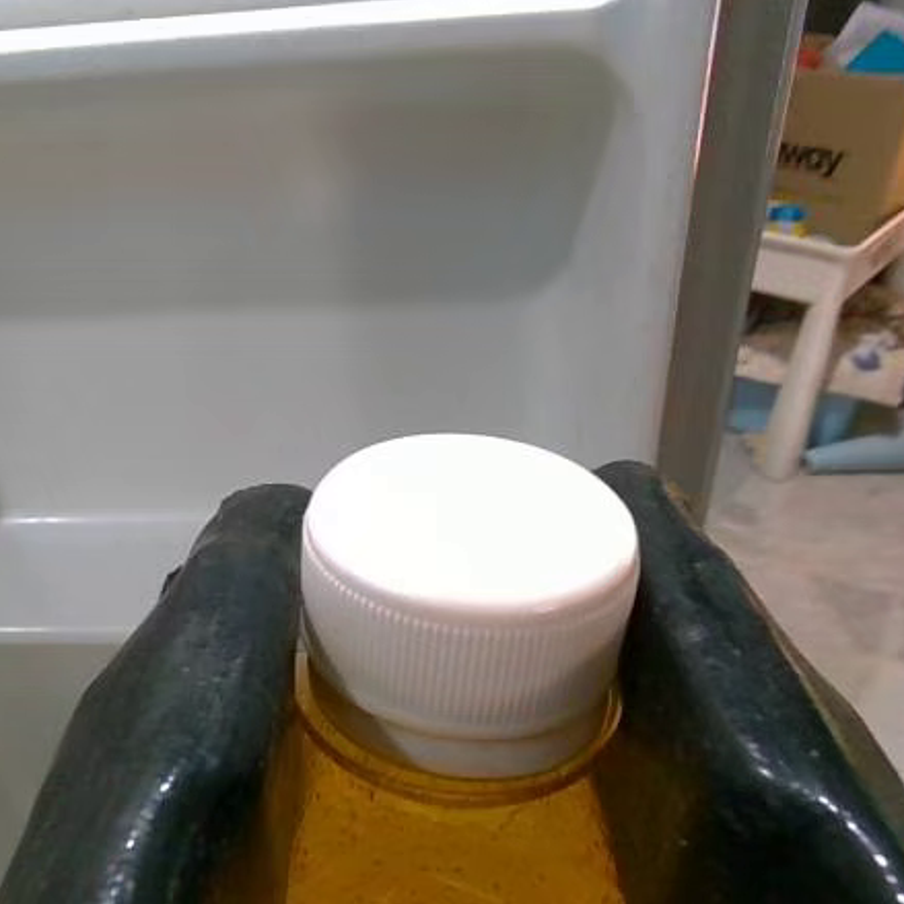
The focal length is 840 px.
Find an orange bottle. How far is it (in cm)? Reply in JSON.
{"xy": [464, 847], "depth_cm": 6.9}
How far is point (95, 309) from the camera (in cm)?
30.1
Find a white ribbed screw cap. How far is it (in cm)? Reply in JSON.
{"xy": [468, 567], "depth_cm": 6.4}
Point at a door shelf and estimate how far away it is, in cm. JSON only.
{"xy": [23, 589], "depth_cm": 33.4}
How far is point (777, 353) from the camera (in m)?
1.353
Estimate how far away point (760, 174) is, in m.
0.261
